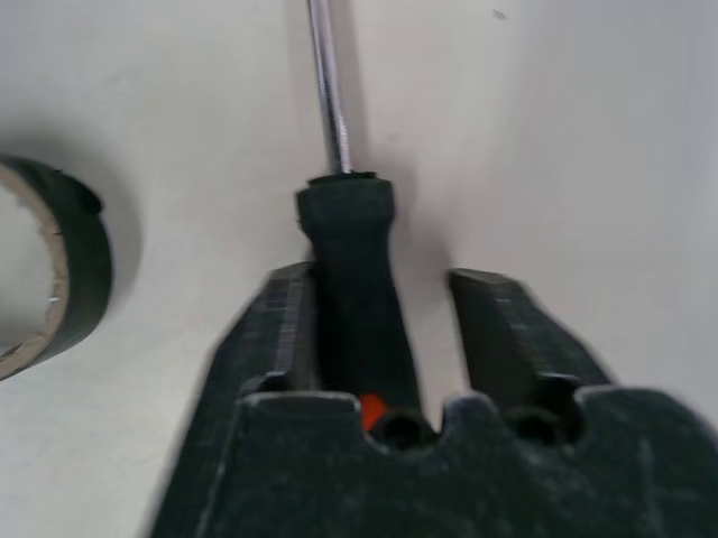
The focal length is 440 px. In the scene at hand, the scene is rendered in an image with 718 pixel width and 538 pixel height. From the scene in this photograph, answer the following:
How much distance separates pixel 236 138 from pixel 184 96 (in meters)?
0.015

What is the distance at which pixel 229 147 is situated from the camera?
0.335ft

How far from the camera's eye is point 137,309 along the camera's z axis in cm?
10.7

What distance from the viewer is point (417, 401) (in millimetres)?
99

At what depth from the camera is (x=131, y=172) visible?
102 millimetres

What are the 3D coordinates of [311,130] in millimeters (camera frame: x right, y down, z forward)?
(-10, -32, 102)

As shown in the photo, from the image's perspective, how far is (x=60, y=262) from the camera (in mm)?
89

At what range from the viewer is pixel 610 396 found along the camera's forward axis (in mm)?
60

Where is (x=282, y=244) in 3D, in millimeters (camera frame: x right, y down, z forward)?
(-17, -5, 106)

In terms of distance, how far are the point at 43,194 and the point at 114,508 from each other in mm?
85

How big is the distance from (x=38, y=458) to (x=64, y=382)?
0.023 meters

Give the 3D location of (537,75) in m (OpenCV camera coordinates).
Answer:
(0.044, -0.046, 0.105)

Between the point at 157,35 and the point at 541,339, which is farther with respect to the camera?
the point at 157,35

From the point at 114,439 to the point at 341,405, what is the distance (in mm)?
85

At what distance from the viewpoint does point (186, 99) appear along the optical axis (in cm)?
10.0

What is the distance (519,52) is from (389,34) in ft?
0.104

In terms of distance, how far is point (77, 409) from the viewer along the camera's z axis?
0.364ft

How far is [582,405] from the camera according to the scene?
59mm

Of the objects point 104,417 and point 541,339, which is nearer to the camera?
point 541,339

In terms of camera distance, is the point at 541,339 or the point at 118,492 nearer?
the point at 541,339

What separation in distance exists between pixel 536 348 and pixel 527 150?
0.058 meters
